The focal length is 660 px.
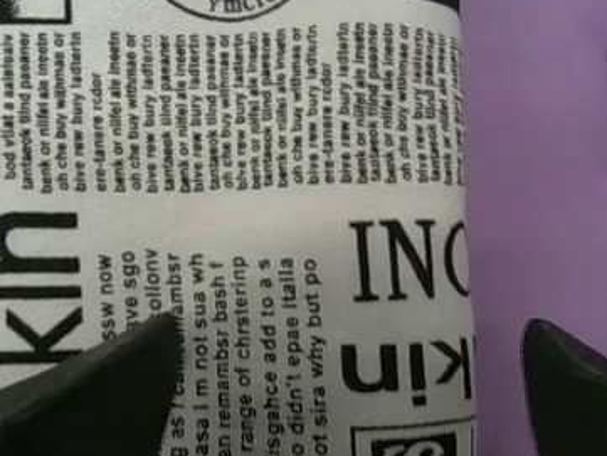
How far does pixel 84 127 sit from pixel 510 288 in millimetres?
120

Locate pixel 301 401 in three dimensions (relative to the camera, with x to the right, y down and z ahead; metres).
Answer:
(0.000, 0.041, 0.155)

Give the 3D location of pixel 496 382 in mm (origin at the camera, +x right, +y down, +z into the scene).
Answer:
(55, 44, 181)

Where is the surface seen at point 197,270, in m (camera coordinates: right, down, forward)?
(-0.025, 0.010, 0.159)

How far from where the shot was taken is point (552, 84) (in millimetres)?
193

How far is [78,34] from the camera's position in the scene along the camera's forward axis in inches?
6.47

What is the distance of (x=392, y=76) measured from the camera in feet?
0.528

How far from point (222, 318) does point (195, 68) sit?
0.061 metres

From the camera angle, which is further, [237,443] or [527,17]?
[527,17]

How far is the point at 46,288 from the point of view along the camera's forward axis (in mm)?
160

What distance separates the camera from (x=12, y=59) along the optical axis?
164mm

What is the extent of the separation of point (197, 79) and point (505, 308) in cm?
10.4

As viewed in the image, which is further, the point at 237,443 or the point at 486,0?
the point at 486,0

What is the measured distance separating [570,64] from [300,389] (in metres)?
0.126

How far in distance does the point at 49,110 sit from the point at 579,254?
0.489 feet

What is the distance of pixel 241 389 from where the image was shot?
0.510 ft

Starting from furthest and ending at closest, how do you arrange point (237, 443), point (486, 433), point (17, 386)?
1. point (486, 433)
2. point (237, 443)
3. point (17, 386)

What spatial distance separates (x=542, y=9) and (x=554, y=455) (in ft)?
0.437

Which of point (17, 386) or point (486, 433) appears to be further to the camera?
point (486, 433)

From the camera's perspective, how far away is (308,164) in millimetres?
159

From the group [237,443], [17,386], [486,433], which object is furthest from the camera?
[486,433]

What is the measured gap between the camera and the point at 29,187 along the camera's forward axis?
0.161 m

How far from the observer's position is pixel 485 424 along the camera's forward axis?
180mm
